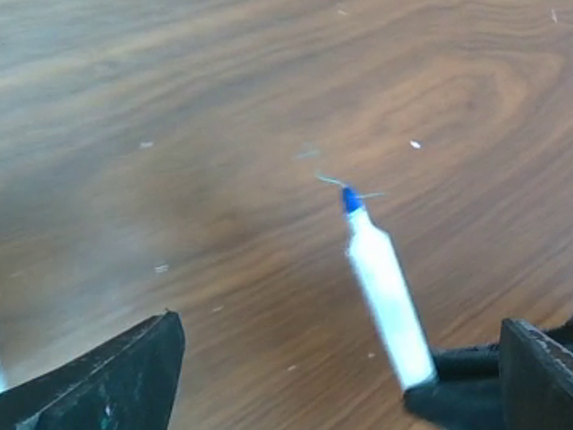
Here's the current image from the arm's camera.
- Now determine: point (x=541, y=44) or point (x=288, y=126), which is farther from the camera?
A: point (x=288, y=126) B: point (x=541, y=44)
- B
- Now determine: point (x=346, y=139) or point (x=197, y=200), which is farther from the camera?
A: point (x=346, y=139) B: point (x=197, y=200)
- A
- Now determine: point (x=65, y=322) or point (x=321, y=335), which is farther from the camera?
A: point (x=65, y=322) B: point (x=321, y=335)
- B
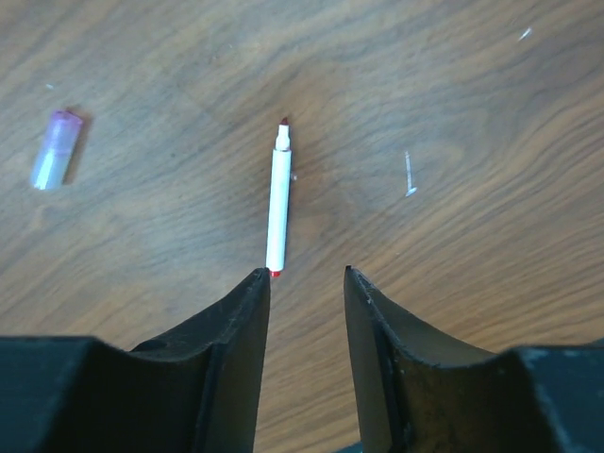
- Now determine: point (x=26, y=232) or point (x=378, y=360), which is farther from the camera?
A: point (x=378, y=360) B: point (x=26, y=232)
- B
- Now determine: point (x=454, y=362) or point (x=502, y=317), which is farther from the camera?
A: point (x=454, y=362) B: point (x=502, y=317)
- B
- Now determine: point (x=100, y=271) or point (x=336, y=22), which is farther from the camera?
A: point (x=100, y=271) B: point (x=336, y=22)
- A
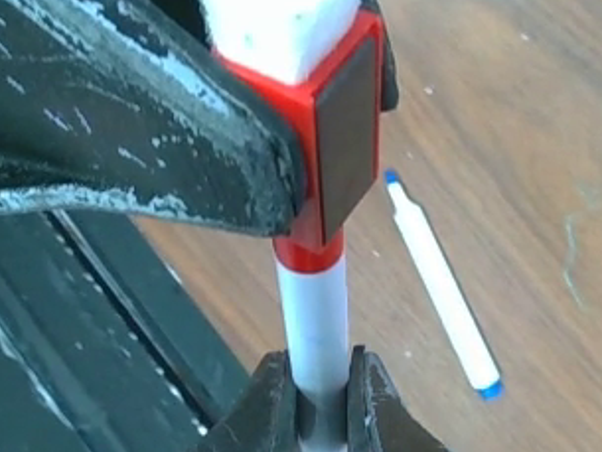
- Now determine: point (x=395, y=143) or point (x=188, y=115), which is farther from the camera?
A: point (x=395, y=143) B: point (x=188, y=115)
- A
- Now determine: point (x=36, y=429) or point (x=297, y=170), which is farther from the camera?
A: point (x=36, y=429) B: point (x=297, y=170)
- A
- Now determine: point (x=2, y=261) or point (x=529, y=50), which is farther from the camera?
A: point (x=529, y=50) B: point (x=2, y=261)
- B
